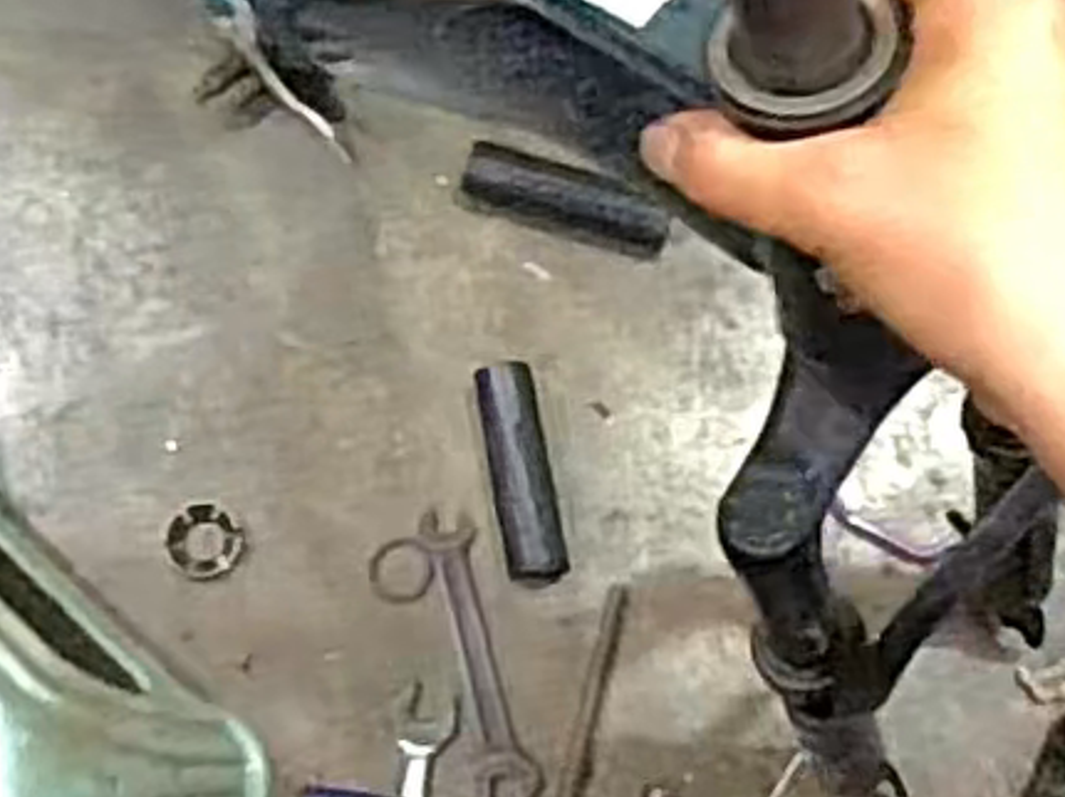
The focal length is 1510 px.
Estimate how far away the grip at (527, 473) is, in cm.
81.6
